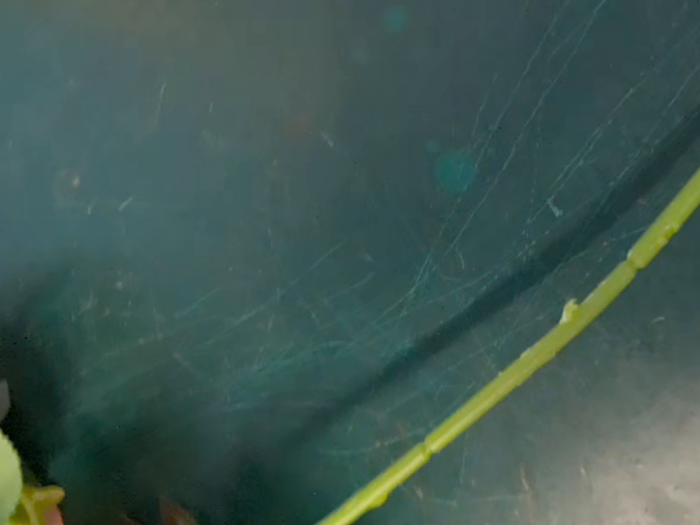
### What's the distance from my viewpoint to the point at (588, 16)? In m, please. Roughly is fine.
0.16 m

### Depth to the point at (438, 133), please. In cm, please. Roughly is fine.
18 cm

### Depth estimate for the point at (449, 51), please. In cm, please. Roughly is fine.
18 cm

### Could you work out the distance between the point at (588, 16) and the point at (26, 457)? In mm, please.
263 mm

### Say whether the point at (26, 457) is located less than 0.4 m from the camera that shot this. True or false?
True

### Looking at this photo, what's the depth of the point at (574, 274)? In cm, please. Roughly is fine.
16 cm

